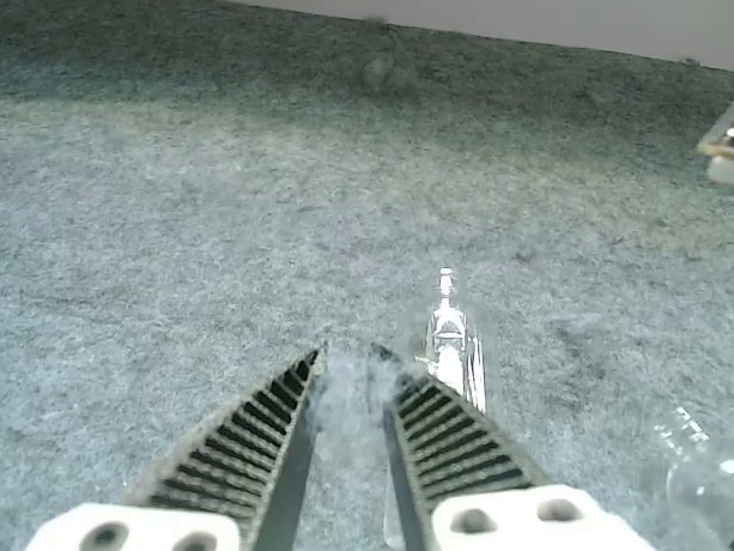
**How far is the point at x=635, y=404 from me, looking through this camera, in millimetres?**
238 millimetres

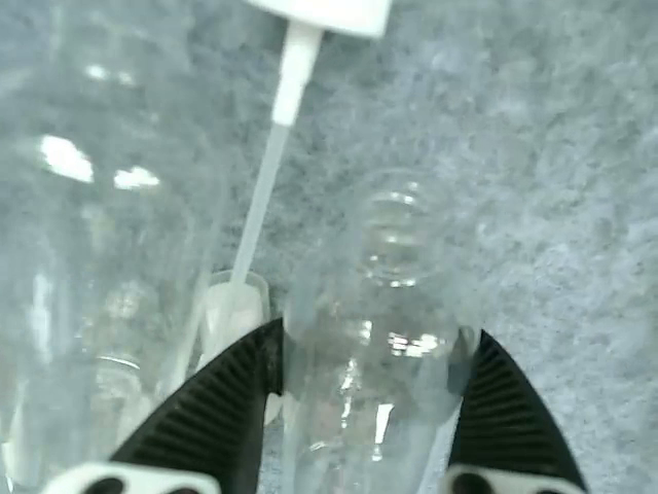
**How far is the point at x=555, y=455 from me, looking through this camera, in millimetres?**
82 millimetres

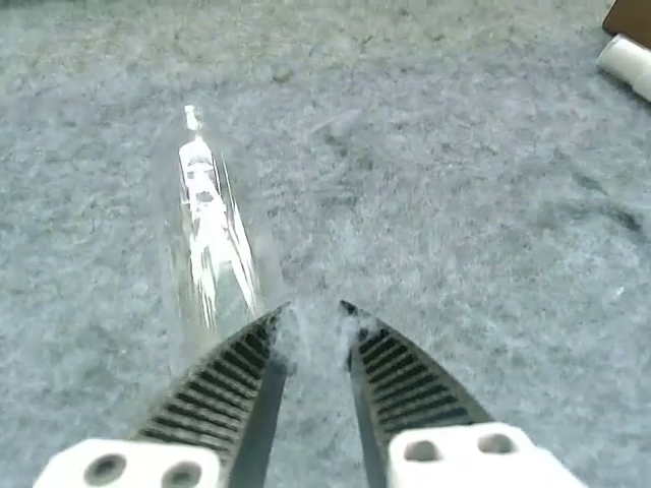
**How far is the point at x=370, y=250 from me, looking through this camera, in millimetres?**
196 millimetres

